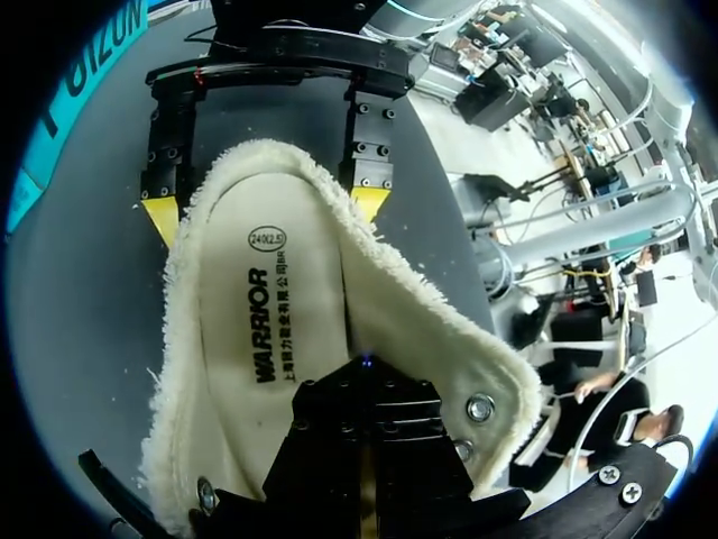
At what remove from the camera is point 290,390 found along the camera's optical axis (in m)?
0.096

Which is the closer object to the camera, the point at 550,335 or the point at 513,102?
the point at 513,102

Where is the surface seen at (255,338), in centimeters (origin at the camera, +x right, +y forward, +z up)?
(-4.8, 9.3, -2.7)

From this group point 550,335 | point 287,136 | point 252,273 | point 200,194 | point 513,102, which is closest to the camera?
point 200,194

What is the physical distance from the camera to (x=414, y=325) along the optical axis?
8.9 cm

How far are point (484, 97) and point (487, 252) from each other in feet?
4.872

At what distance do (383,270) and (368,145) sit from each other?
0.196ft

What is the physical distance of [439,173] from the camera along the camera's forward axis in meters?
0.199

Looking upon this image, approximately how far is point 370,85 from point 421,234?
0.113 m

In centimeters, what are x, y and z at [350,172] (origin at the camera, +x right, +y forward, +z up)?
(-0.7, 10.3, 4.8)

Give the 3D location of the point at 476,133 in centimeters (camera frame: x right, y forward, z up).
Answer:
(101.4, 171.7, 131.4)

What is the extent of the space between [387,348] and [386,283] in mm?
31

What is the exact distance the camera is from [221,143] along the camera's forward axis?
11.9 cm

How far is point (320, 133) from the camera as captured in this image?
152 millimetres

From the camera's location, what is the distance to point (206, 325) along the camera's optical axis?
84 millimetres

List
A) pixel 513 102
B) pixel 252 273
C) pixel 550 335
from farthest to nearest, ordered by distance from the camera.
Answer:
pixel 550 335, pixel 513 102, pixel 252 273

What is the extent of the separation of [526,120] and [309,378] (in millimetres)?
4415

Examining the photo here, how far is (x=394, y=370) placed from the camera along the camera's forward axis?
3.67 inches

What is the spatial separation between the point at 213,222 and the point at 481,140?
2336 millimetres

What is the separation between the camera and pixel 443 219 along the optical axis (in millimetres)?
187

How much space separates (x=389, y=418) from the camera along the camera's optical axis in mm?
65

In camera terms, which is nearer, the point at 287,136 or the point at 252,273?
the point at 252,273
